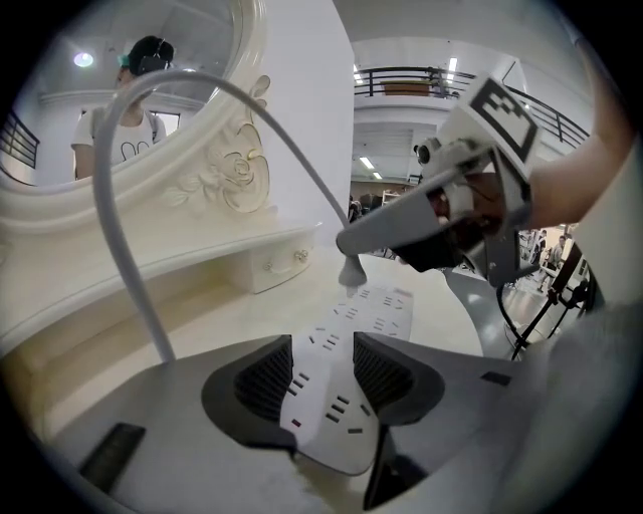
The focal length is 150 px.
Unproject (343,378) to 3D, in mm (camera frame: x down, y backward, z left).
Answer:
(104, -107, -17)

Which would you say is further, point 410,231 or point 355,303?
point 355,303

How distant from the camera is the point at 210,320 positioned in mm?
150

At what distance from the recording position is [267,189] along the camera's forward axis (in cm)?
31.2

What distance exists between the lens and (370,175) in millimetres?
3964

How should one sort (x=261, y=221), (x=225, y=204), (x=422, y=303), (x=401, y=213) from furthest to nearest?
(x=261, y=221), (x=225, y=204), (x=422, y=303), (x=401, y=213)

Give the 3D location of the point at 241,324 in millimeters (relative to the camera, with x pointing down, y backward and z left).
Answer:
(79, -154, 94)

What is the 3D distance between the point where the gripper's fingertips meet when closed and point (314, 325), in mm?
56

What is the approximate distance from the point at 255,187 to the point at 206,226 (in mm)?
129

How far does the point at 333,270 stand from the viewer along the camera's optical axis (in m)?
0.313

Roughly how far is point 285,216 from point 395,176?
14.963 ft

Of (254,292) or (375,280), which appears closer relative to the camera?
(254,292)

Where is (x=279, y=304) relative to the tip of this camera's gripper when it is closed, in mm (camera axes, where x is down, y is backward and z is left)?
(12, -86, 66)

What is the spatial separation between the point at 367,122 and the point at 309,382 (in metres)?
3.440

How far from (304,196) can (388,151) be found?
4341 mm

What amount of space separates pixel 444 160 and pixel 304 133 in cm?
45.1

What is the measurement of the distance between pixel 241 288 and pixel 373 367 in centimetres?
21.7

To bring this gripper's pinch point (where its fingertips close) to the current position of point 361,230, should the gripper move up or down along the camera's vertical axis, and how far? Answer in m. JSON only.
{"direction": "up", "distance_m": 0.072}

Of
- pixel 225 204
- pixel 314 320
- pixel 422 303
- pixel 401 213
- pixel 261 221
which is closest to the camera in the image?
pixel 401 213

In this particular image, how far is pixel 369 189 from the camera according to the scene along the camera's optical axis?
4152 mm

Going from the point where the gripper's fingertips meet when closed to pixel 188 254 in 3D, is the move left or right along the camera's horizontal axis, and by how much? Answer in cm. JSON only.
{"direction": "left", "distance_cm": 12.9}

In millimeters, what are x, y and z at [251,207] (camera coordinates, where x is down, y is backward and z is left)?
(-102, -287, 147)

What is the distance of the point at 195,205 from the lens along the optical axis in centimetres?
19.0

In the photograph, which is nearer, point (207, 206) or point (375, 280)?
point (207, 206)

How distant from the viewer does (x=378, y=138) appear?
113.59 inches

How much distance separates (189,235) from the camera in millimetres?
190

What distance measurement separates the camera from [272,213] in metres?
0.347
